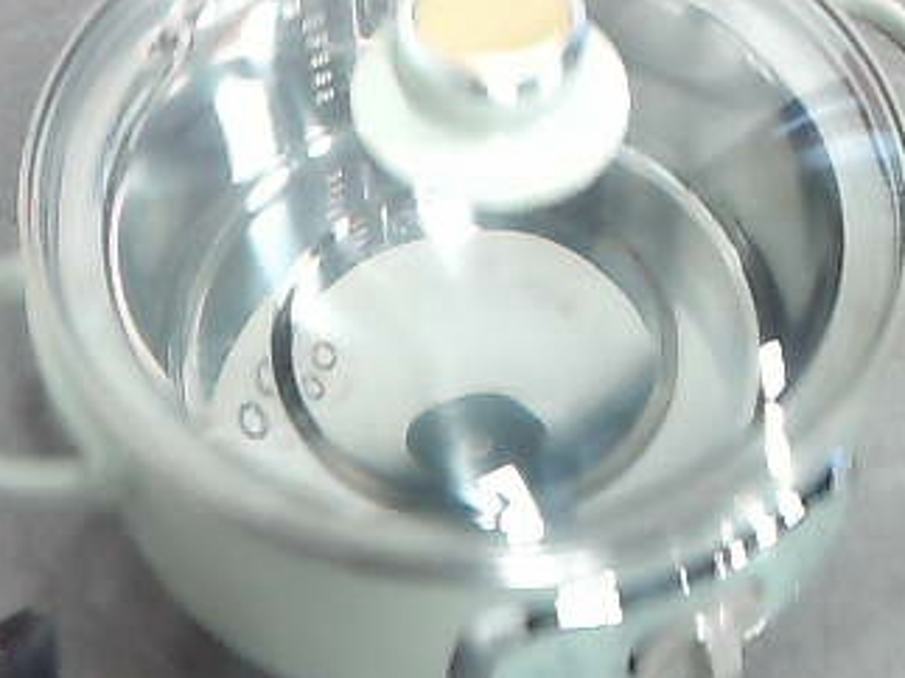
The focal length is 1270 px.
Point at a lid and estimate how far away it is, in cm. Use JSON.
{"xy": [469, 191], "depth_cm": 30.7}
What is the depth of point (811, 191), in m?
0.39
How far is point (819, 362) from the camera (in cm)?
33.7
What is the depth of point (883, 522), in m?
0.45
